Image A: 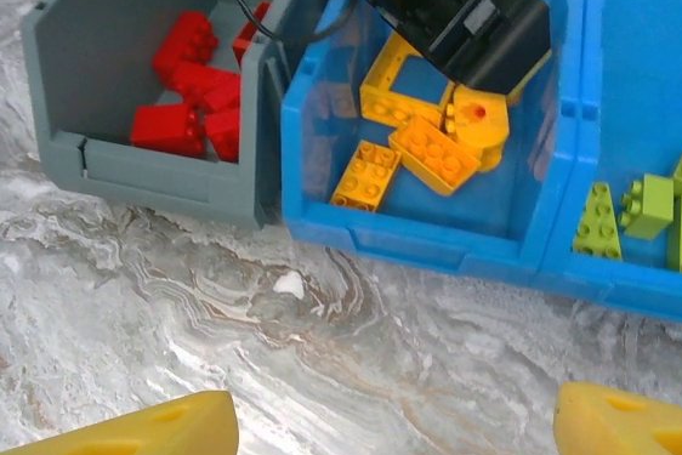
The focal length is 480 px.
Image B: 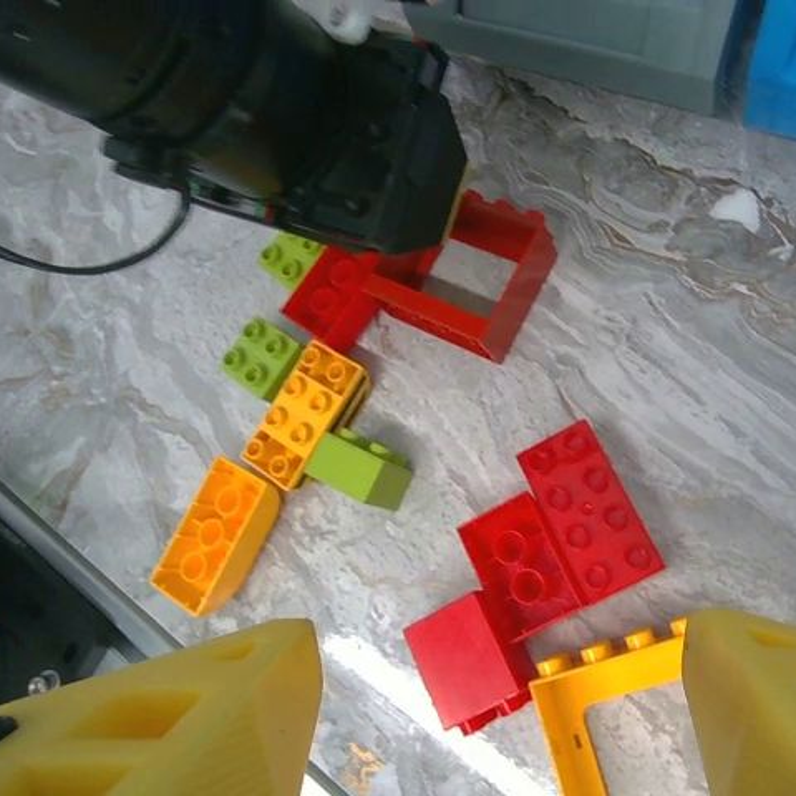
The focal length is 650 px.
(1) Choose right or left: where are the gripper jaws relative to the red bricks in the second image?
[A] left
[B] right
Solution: A
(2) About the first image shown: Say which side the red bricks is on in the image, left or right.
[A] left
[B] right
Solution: A
